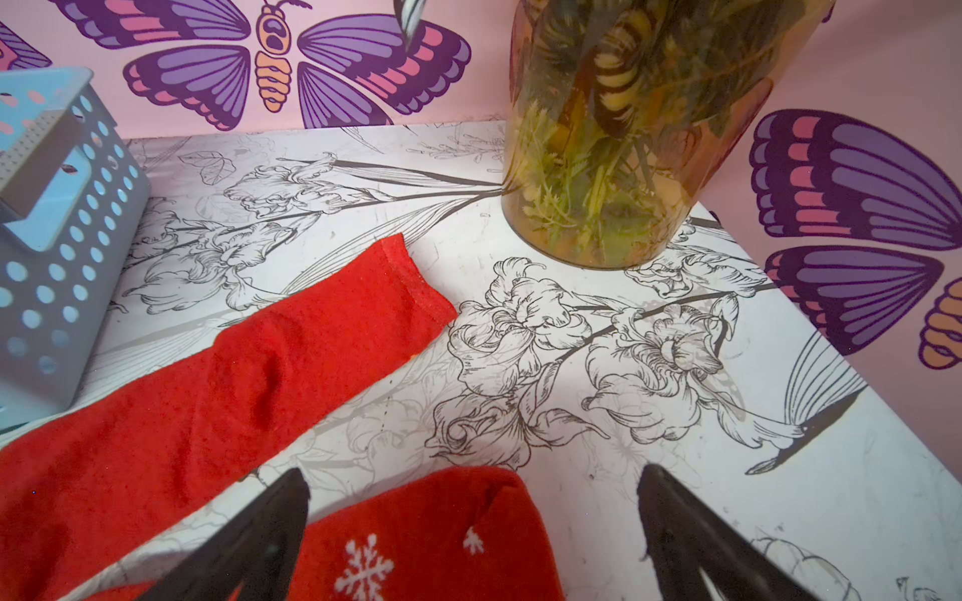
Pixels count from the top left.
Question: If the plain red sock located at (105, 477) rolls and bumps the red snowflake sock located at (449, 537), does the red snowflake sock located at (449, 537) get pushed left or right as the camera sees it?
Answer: Right.

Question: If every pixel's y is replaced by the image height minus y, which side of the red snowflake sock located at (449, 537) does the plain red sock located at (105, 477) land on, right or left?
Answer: Left.

